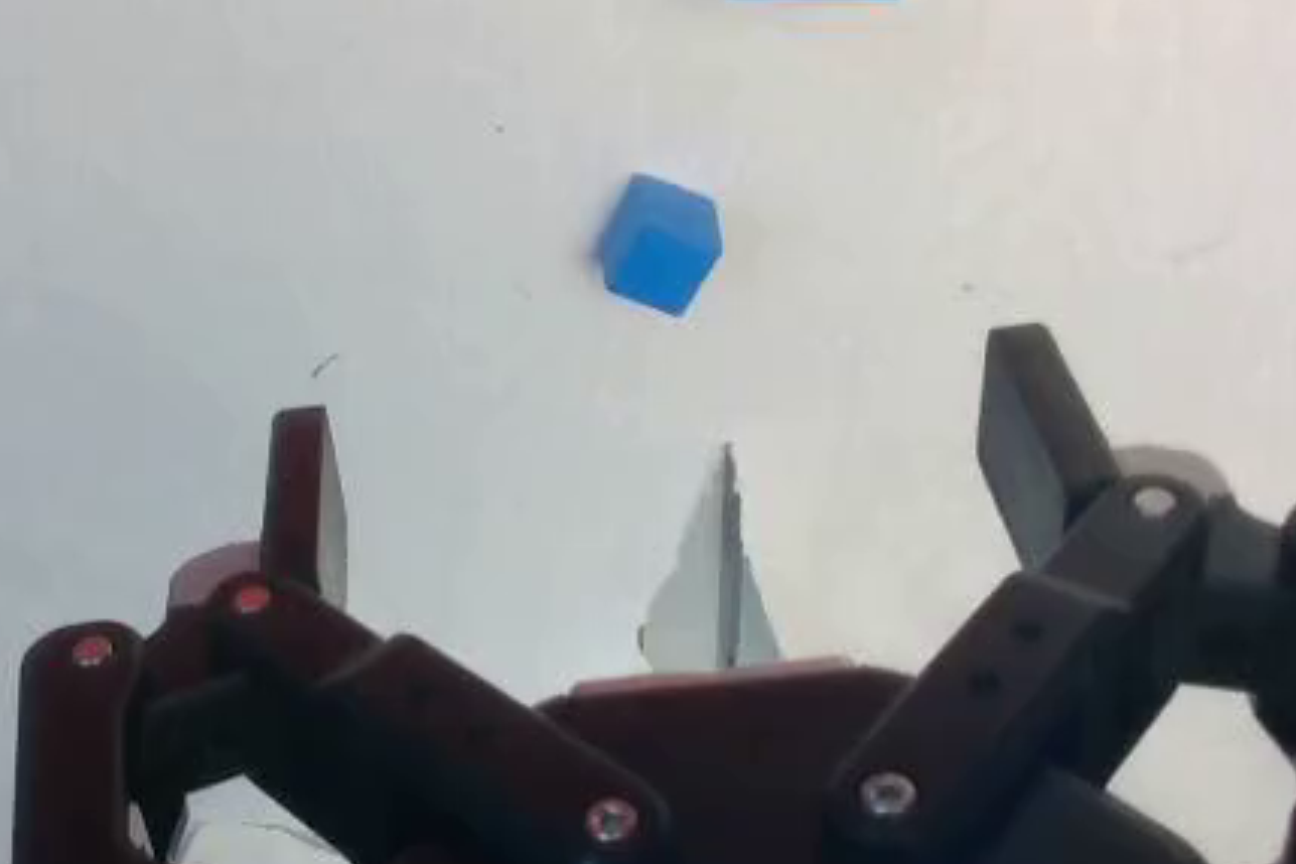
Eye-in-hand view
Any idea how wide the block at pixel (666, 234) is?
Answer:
My estimate is 3.9cm.
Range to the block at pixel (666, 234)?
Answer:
Depth: 58.7cm.
